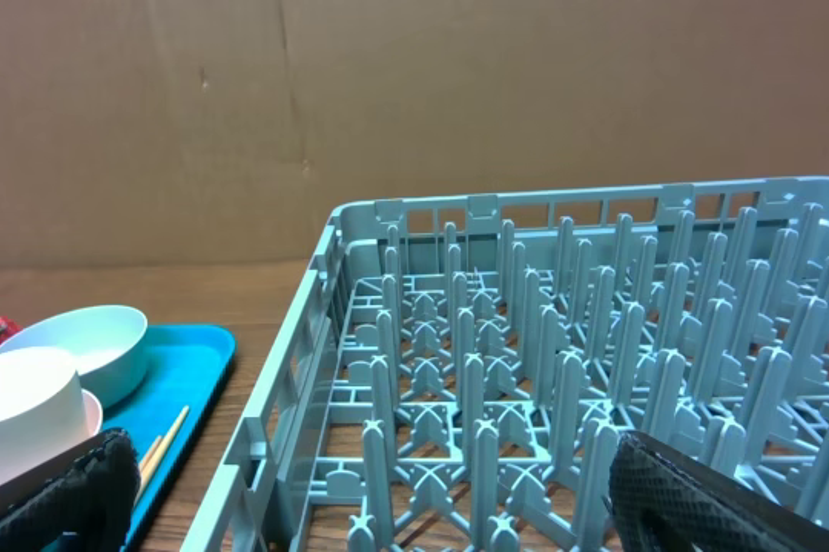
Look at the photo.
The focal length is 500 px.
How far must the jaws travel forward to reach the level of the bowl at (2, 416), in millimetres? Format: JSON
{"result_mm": 132}
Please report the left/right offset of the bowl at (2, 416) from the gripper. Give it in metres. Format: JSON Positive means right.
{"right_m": -0.196}
